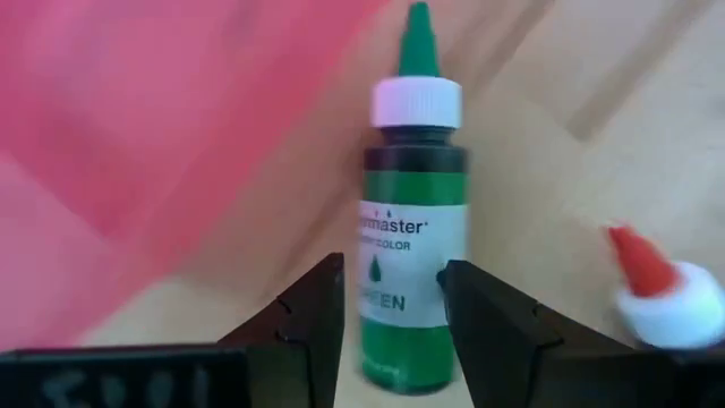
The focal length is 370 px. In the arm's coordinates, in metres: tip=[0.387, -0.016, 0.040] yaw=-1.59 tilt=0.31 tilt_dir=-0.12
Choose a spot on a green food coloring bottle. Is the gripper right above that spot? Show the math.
Green food coloring bottle: at (410, 245)
Where the gripper would land: (399, 271)
Error right in the image ≈ 0.003 m
Error up in the image ≈ 0.008 m
Image right, in the arm's axes = (cos(yaw), sin(yaw)) = (cos(-1.59), sin(-1.59)) = (-0.019, -1.000)
Image up, in the arm's axes = (-sin(yaw), cos(yaw)) = (1.000, -0.019)
Move = error right × image right + error up × image up = 0.003 × (-0.019, -1.000) + 0.008 × (1.000, -0.019) = (0.008, -0.003) m
Target = tip + move = (0.387, -0.016) + (0.008, -0.003) = (0.395, -0.019) m
Distance to move = √(0.008² + (-0.003)²) = 0.009 m
Lined up (within 0.02 m)? 0.009 < 0.02, so yes
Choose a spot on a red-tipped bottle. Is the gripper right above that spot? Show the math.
Red-tipped bottle: at (659, 297)
Where the gripper would land: (399, 271)
Error right in the image ≈ 0.083 m
Error up in the image ≈ -0.010 m
Image right, in the arm's axes = (cos(yaw), sin(yaw)) = (cos(-1.59), sin(-1.59)) = (-0.019, -1.000)
Image up, in the arm's axes = (-sin(yaw), cos(yaw)) = (1.000, -0.019)
Move = error right × image right + error up × image up = 0.083 × (-0.019, -1.000) + (-0.010) × (1.000, -0.019) = (-0.012, -0.083) m
Target = tip + move = (0.387, -0.016) + (-0.012, -0.083) = (0.375, -0.099) m
Distance to move = √((-0.012)² + (-0.083)²) = 0.084 m
Lined up (within 0.02 m)? 0.084 ≥ 0.02, so no
